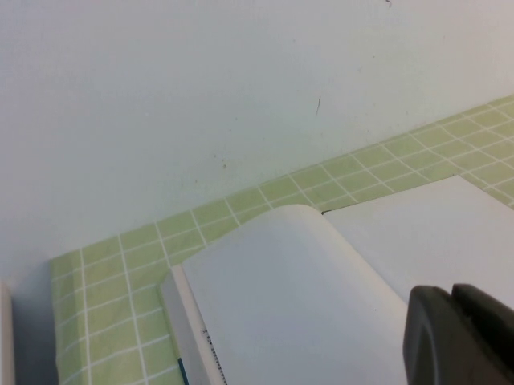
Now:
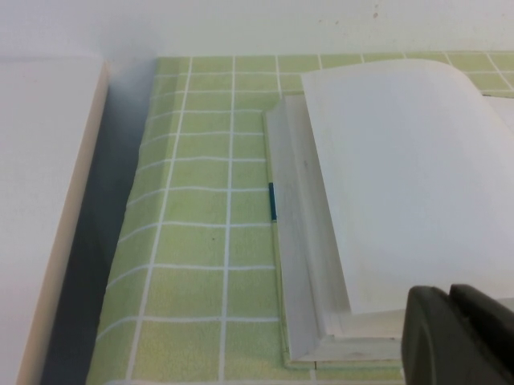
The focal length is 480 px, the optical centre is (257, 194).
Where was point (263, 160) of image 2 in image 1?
[168, 336]
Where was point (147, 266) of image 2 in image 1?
out of view
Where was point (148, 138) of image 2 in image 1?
[61, 349]
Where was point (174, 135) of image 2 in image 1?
[84, 338]
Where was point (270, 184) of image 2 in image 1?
[178, 359]
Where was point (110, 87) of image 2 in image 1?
[12, 298]
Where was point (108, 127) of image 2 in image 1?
[21, 332]
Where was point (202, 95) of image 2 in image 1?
[99, 285]
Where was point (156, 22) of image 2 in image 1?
[39, 233]
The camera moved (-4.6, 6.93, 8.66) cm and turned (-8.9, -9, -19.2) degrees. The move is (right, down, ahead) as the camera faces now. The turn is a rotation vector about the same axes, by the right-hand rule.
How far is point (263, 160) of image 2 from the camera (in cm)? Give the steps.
In image 1: (168, 336)
Lens distortion: small
Without the rotation = (168, 336) rotated by (8.9, 9, 19.2) degrees = (217, 234)
Disparity in y = 234 - 160 = 74 px
Pixels from centre = 234 - 194 = 40 px
Depth = (focal length · move down - pixels from centre · move ahead) / disparity = (480 · 6.93 - 40 · 8.66) / 74 = (3326.4 - 346.4) / 74 = 2980 / 74 = 40.3 cm
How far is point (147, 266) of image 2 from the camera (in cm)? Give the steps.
In image 1: out of view, so can't triangulate
Estimated depth ≈ 31.4 cm
